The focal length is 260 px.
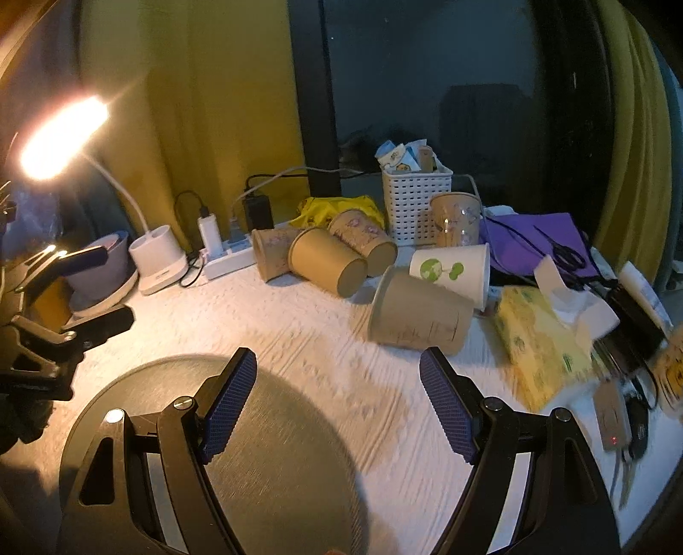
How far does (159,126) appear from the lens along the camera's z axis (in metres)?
0.292

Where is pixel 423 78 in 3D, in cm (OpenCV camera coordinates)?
(19.9, -47.4, 46.3)

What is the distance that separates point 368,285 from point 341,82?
398 millimetres

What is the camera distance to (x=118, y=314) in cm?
11.9

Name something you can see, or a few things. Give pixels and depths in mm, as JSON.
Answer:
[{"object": "lit desk lamp", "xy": [157, 260], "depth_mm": 383}, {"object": "round grey mat", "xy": [273, 448], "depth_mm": 165}]

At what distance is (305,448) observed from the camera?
16.5cm

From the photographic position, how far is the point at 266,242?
0.326m

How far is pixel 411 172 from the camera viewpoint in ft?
1.141

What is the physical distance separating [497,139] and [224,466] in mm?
934

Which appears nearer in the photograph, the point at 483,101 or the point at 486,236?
the point at 486,236

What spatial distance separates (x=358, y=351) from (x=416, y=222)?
0.747 ft

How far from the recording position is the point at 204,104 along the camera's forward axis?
297 millimetres

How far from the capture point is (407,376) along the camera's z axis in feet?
0.699

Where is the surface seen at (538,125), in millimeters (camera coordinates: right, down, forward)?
(732, -565, 623)

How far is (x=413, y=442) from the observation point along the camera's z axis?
162 millimetres

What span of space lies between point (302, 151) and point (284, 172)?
59 millimetres

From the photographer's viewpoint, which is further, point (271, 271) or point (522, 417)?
point (271, 271)

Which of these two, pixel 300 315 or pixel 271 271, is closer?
pixel 300 315
